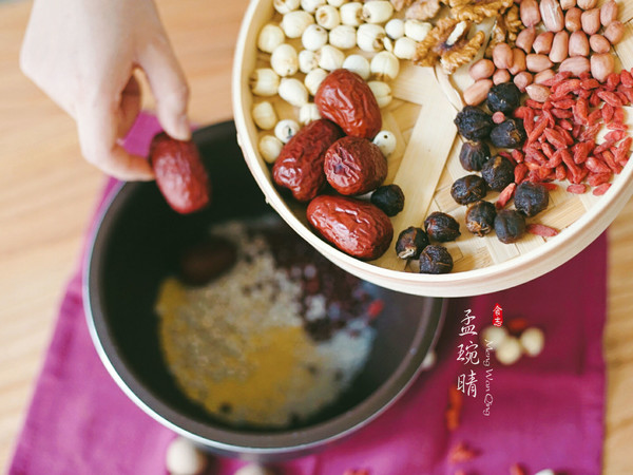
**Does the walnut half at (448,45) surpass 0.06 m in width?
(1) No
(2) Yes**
1

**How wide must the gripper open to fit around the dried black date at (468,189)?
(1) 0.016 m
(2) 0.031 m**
1

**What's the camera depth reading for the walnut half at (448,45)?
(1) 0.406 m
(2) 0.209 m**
1

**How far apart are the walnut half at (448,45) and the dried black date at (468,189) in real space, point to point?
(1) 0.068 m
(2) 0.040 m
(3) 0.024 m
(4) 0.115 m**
1

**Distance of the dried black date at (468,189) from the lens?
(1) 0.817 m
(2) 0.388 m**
2

